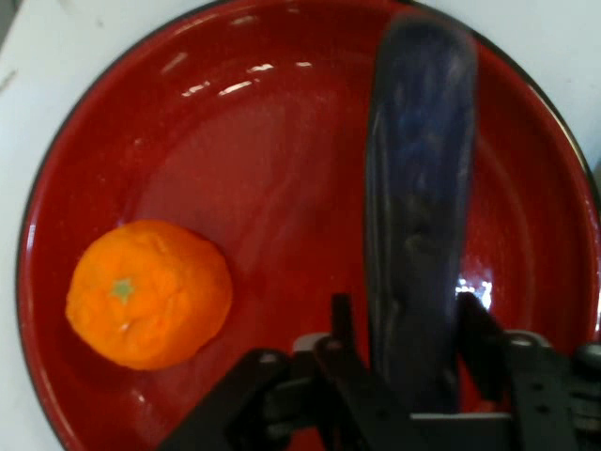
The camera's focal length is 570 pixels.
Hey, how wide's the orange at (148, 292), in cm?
6.9
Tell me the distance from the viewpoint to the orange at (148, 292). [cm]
21.6
